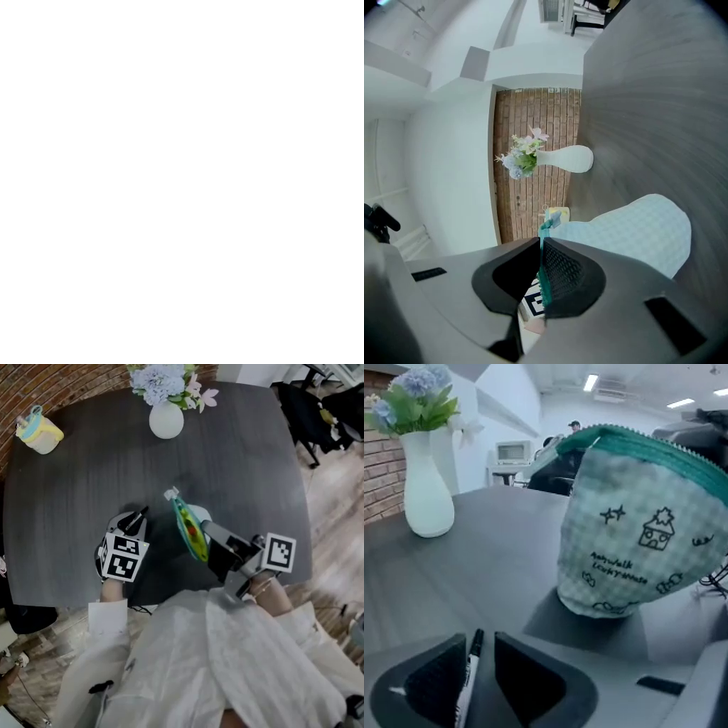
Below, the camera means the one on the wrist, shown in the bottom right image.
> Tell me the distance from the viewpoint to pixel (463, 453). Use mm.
Roughly 930 mm.
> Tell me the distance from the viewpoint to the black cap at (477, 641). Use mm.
Roughly 123 mm.
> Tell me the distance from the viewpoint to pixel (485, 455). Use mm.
Roughly 1706 mm.
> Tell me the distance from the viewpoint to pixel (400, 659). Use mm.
Roughly 88 mm.
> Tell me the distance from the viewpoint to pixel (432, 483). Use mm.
Roughly 242 mm.
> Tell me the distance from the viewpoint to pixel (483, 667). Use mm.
Roughly 111 mm.
